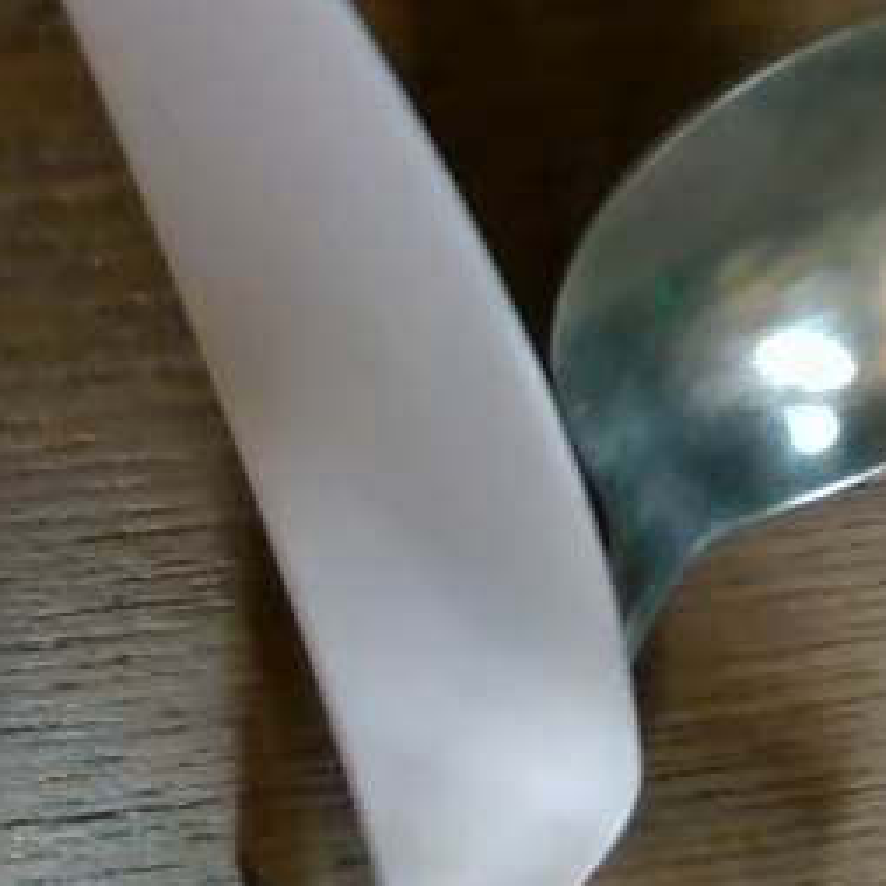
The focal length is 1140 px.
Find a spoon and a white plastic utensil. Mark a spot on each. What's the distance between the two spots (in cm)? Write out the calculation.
Spoon: at (835, 246), depth ~ 6.6 cm
White plastic utensil: at (393, 418), depth ~ 6.9 cm
Gap in the image plane ~ 2.8 cm
Depth gap = 6.9 - 6.6 = 0.3 cm
Total distance = sqrt(gap in the image plane**2 + depth gap**2) = sqrt(2.8**2 + 0.3**2) = 2.8 cm
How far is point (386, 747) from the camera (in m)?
0.080
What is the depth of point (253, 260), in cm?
6.6
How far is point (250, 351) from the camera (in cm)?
6.8
